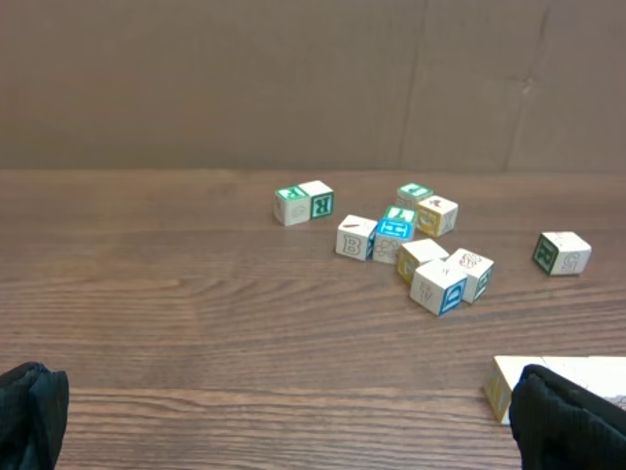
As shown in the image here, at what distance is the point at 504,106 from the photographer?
595 mm

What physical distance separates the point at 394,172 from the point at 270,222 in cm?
21.5

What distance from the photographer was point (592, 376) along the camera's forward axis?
0.280m

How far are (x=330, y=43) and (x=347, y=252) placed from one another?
0.275m

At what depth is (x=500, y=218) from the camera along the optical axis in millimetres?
512

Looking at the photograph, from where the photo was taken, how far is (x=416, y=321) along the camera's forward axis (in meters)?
0.358

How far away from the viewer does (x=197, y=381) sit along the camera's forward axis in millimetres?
295

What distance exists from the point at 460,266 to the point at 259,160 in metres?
0.343

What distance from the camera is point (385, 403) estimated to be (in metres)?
0.291

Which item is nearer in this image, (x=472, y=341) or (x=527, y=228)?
(x=472, y=341)

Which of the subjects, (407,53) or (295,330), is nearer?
(295,330)

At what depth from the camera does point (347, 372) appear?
0.310 meters

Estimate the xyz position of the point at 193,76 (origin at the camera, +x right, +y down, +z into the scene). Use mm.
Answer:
(-155, -204, 562)

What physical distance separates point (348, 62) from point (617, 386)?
1.428ft

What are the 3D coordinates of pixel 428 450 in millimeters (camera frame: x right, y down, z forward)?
(66, 124, 264)

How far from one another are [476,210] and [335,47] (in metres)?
0.257

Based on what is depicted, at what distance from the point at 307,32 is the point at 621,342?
44.2 centimetres

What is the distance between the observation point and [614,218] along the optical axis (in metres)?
0.522

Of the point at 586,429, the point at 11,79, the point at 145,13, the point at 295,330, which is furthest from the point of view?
the point at 11,79

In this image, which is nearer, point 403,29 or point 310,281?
point 310,281

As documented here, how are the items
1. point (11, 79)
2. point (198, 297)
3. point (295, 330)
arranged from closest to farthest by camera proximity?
point (295, 330)
point (198, 297)
point (11, 79)

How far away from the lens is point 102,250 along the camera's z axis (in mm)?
424

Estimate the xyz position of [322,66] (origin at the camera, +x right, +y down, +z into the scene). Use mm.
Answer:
(11, -210, 560)
